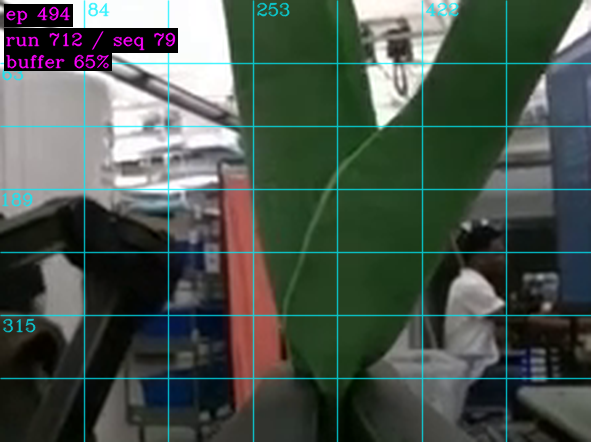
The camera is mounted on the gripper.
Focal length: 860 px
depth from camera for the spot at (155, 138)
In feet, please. 15.3 feet
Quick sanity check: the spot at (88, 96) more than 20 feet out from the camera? No
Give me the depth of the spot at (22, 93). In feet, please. 12.0 feet
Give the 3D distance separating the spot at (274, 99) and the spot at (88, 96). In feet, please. 12.9 feet
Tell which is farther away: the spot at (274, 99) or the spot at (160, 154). The spot at (160, 154)
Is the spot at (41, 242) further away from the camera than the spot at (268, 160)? Yes
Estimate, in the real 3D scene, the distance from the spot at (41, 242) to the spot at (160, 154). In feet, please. 13.1 feet
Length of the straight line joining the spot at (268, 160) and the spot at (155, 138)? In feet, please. 15.2 feet
